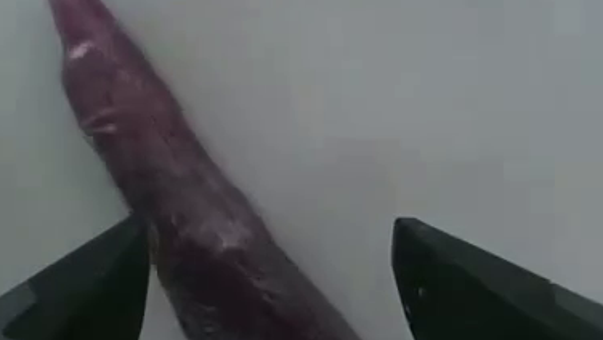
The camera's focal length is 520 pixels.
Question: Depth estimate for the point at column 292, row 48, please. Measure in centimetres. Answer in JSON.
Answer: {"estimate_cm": 14.4}

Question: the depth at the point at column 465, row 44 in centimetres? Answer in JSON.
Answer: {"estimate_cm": 14.9}

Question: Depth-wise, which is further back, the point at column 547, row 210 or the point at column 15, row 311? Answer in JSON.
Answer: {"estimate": "point at column 547, row 210"}

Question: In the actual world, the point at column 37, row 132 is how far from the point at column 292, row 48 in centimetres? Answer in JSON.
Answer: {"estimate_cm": 7.6}

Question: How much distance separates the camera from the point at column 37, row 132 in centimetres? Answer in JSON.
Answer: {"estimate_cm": 13.8}

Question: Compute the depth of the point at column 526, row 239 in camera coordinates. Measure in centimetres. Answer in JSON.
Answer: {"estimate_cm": 15.7}

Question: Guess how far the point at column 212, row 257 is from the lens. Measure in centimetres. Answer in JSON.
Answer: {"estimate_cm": 12.0}

